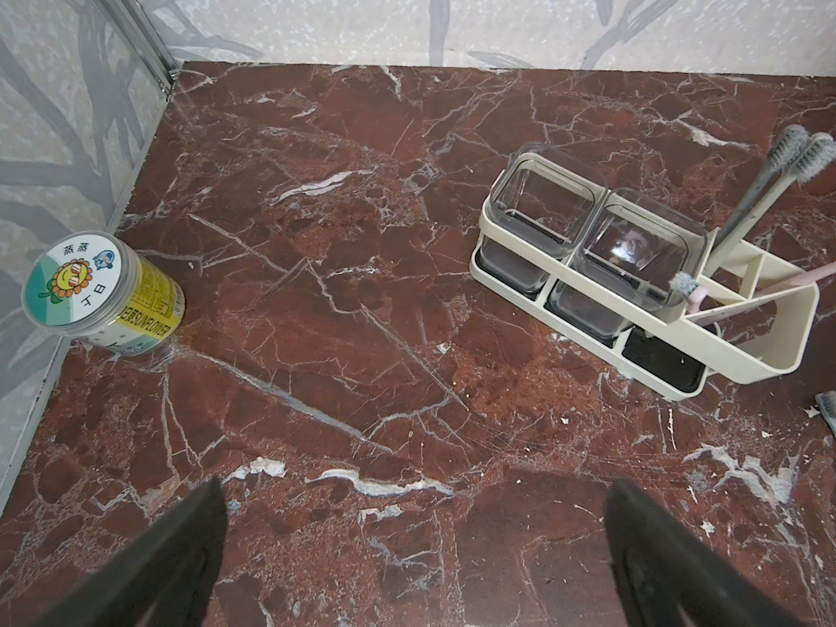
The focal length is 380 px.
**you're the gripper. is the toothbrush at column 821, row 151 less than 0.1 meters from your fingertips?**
no

